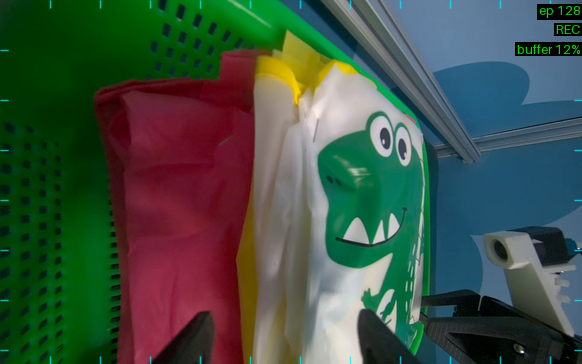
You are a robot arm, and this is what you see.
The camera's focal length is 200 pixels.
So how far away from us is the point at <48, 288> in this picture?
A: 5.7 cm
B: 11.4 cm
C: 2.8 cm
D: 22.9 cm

B

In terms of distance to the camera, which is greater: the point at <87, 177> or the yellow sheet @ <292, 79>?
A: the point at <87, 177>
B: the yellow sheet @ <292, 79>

A

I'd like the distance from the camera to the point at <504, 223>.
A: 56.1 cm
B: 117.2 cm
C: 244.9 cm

A

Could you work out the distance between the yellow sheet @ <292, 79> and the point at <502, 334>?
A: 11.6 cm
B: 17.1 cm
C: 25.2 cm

C

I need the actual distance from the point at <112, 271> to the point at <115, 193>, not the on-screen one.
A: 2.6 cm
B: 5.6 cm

B

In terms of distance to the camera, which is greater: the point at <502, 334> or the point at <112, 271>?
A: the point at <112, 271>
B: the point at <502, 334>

B

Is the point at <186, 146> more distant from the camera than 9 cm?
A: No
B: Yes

B

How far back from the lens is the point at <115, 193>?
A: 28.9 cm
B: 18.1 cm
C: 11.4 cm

C

